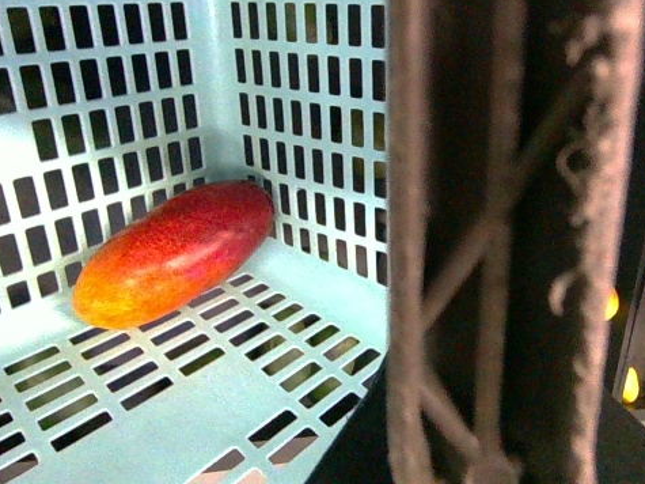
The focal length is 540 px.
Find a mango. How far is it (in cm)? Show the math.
Pixel: (171, 254)
Edges: (147, 215), (198, 295)
Size in the image = √((198 - 147)² + (295 - 215)²) = 95 px
True size ≈ 5.0 cm
Distance = focal length · true size / size in the image = 540 · 5.0 / 95 = 28.4 cm
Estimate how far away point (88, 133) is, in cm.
28.8
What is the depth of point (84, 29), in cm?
28.2
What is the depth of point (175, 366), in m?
0.260
